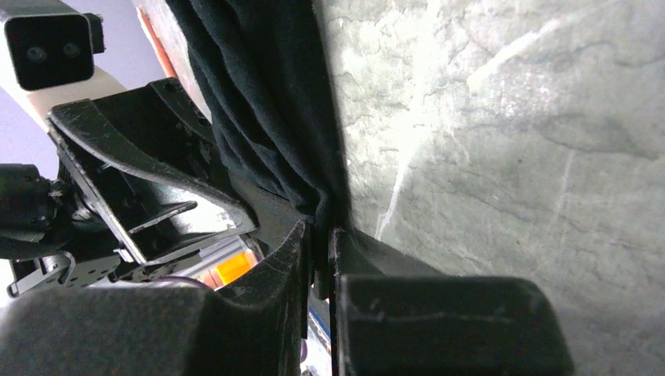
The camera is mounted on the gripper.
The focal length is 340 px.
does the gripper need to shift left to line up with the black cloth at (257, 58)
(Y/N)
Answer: Y
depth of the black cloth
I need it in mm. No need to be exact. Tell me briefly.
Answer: About 121 millimetres from the camera.
